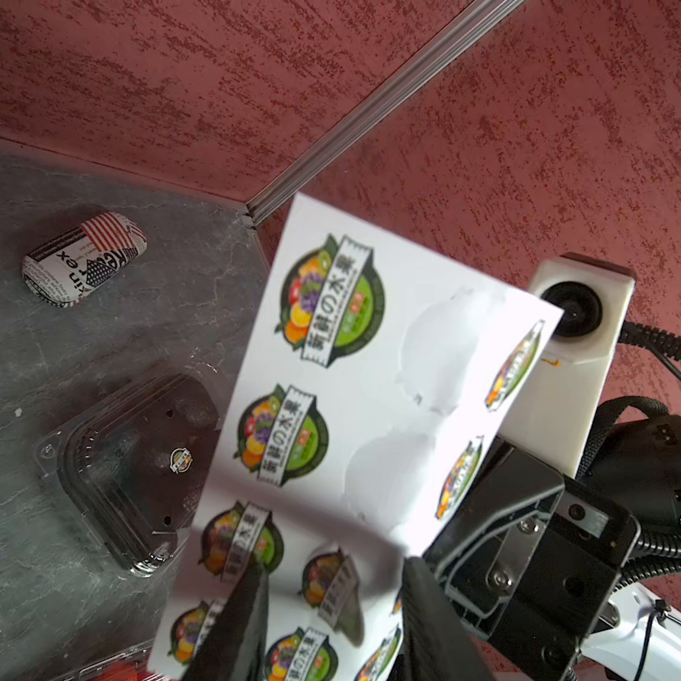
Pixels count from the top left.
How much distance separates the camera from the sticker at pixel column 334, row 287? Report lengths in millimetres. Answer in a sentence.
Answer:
I'd estimate 77 millimeters.
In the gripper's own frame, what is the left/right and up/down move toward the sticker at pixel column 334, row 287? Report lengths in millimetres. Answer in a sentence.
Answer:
Adjust 0 millimeters left and 64 millimeters up.
